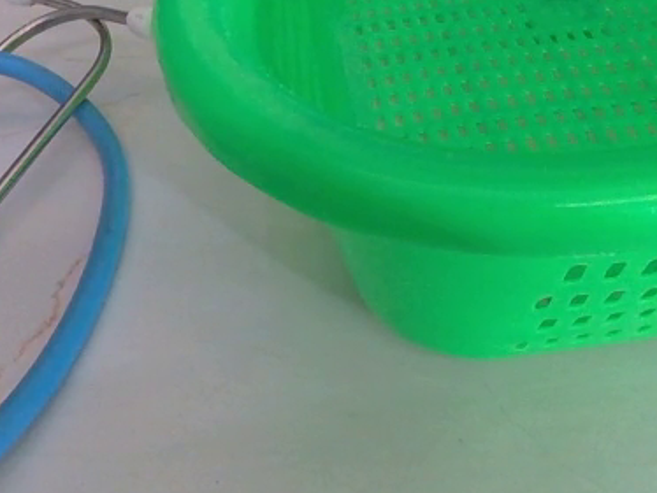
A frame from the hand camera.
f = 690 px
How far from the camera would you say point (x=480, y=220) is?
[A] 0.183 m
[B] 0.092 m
[B]
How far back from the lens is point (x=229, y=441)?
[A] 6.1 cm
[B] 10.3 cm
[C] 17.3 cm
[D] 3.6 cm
[C]
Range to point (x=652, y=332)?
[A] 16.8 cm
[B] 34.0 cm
[A]
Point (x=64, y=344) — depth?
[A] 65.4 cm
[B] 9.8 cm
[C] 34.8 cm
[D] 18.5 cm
[D]
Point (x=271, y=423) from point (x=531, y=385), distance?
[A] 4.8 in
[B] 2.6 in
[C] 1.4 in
[B]
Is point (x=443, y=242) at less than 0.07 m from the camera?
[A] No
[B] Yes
[A]
